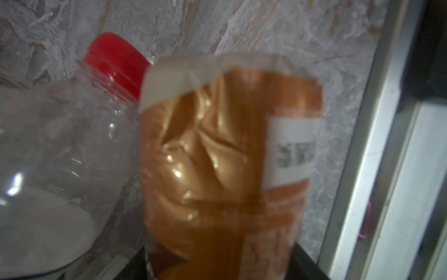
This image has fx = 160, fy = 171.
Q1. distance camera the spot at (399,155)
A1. 0.083 m

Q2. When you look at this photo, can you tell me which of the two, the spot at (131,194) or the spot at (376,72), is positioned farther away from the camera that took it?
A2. the spot at (131,194)

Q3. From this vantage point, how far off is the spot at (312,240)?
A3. 0.094 m

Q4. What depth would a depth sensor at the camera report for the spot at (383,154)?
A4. 0.084 m

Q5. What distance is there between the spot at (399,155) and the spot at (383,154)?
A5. 0.007 m

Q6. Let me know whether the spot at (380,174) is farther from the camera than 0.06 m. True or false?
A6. true

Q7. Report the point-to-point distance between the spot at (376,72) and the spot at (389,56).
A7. 0.008 m

